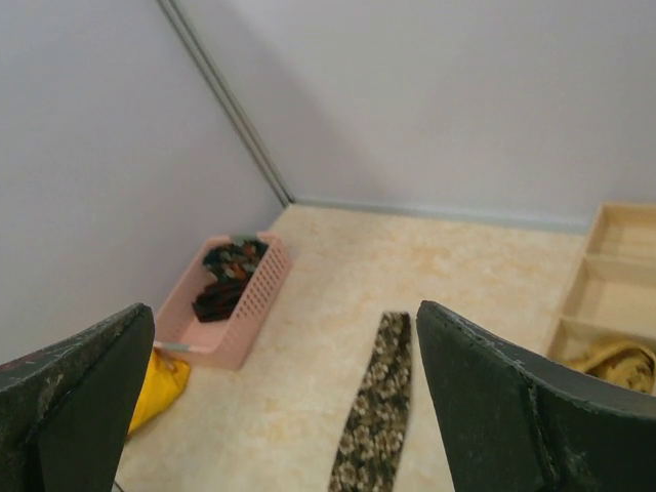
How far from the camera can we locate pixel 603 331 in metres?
0.561

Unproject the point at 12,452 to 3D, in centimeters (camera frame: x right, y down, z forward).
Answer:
(-5.3, 3.5, 7.0)

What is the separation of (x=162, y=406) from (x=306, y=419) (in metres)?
0.293

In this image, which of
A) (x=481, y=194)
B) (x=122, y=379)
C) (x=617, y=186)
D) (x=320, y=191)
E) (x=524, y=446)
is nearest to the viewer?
(x=524, y=446)

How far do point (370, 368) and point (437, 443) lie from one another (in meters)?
0.150

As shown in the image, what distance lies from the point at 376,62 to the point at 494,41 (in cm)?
19.1

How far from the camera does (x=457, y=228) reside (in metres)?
0.843

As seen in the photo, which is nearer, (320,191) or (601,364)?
(601,364)

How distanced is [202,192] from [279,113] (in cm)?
24.7

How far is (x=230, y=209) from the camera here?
3.468 feet

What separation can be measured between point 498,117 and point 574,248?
0.770 feet

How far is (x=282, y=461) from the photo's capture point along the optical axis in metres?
0.645

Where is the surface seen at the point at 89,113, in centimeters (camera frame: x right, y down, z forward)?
(-44.1, -24.5, 78.6)

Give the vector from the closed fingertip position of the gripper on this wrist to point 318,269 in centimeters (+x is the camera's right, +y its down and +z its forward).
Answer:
(-0.7, 2.6, 77.1)

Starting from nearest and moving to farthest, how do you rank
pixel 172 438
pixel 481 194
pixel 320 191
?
pixel 172 438, pixel 481 194, pixel 320 191

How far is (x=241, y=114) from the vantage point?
1018mm

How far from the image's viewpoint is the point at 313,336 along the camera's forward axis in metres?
0.794

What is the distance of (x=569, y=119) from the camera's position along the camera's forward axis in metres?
0.641

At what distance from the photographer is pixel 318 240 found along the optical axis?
3.236 ft

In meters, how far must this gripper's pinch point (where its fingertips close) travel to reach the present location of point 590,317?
0.602

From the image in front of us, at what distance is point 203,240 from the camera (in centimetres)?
101.1

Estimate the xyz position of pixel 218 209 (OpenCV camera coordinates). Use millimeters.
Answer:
(-259, -86, 1033)

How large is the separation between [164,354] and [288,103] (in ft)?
1.853

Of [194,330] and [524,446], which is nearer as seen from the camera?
[524,446]

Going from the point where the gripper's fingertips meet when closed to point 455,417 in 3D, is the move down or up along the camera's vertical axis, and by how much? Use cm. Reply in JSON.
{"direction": "down", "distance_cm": 2.3}

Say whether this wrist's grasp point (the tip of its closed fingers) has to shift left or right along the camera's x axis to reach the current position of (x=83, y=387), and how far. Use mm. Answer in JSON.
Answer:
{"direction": "left", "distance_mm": 40}

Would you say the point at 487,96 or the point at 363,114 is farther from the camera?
the point at 363,114
